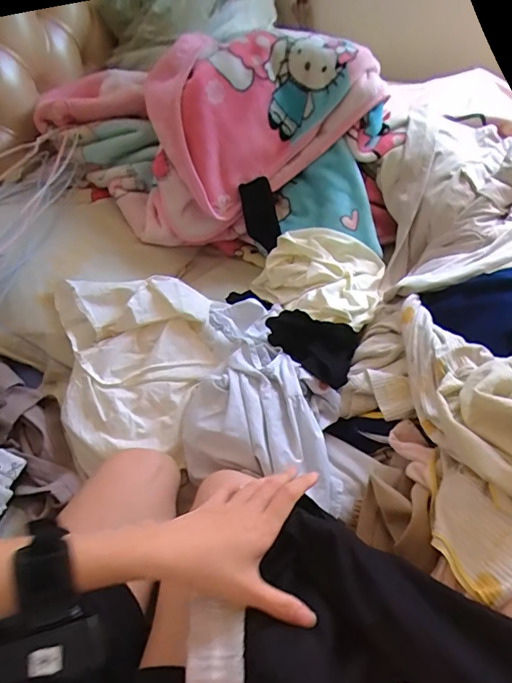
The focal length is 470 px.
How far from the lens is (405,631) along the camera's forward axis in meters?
0.361

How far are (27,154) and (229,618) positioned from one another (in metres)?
0.778

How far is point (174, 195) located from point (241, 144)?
0.454ft

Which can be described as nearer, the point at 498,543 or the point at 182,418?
the point at 498,543

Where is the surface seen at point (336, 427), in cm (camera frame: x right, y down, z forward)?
(10.3, 11.0, 60.4)

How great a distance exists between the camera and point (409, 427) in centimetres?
57.3

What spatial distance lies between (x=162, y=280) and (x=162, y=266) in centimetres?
13.8

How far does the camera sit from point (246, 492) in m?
0.425

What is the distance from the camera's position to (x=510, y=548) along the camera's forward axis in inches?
15.60

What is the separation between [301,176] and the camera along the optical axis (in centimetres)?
83.9

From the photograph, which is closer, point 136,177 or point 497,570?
point 497,570

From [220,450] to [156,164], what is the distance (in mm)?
488

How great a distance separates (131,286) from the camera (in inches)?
27.82

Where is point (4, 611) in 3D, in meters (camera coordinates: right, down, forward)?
(-0.161, 0.173, 0.302)

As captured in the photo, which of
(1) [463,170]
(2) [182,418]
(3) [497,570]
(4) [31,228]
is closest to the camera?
(3) [497,570]

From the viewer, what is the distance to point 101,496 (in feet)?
1.690

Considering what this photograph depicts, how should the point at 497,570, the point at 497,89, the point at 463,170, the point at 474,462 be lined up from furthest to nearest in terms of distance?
the point at 497,89, the point at 463,170, the point at 474,462, the point at 497,570

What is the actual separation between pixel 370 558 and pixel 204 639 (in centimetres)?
14.4

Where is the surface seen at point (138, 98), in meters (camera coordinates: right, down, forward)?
(-0.195, -0.405, 0.784)

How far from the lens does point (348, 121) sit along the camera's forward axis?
806 mm

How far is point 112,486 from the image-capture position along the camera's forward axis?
521mm

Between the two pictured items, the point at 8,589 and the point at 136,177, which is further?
the point at 136,177

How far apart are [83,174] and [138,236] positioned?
0.509 ft
